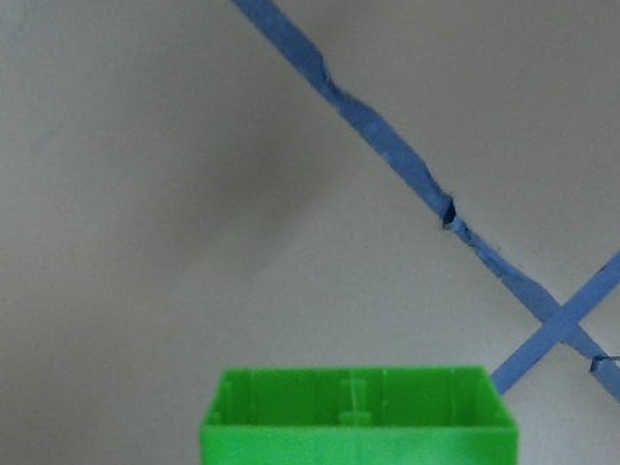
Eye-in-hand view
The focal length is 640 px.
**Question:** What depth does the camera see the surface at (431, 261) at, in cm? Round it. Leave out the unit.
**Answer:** 24

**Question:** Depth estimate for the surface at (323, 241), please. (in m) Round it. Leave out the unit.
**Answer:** 0.24

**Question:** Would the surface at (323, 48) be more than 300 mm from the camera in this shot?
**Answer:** no

